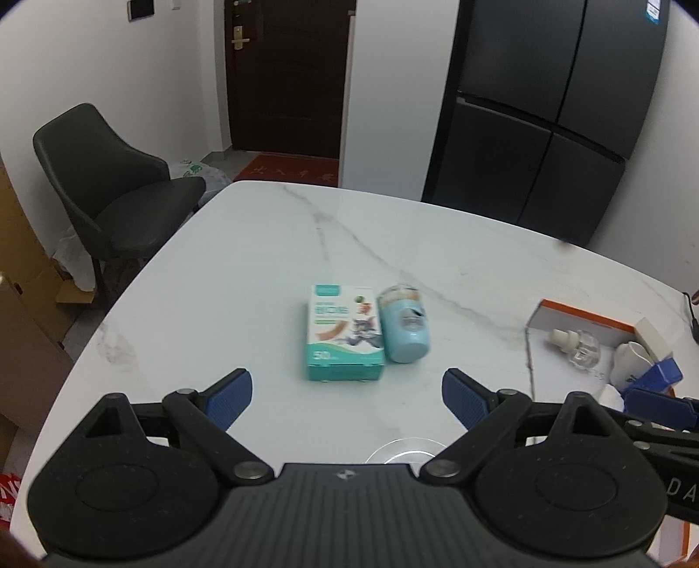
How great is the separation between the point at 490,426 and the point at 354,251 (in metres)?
0.377

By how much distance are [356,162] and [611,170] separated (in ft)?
3.644

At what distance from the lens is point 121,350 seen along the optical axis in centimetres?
30.0

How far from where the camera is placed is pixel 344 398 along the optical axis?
0.969 feet

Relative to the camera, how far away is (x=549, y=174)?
42.56 inches

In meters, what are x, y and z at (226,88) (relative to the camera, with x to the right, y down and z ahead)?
(-0.868, -1.500, 1.857)

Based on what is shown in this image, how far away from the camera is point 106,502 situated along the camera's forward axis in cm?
4.1

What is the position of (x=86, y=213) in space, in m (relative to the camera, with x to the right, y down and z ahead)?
(-0.936, -0.308, 0.858)

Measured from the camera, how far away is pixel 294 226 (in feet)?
1.529

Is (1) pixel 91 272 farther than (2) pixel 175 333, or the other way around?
(1) pixel 91 272

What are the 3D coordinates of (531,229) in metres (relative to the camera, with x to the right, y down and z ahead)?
(0.829, -0.316, 1.290)

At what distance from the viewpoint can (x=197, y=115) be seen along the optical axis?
1.785 meters

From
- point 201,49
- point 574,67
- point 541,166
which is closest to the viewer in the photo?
point 574,67

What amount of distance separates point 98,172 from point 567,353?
1.397 m

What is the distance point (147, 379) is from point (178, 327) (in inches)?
2.79

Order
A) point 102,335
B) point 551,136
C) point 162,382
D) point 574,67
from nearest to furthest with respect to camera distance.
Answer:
point 162,382 < point 102,335 < point 574,67 < point 551,136

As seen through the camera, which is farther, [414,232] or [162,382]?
[414,232]

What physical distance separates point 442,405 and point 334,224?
0.987ft

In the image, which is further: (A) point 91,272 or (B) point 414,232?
(A) point 91,272

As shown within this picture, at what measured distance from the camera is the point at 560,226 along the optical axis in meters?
1.234

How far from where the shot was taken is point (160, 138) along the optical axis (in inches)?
59.40

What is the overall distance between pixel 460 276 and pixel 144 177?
3.979 ft

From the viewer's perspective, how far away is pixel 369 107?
1058mm
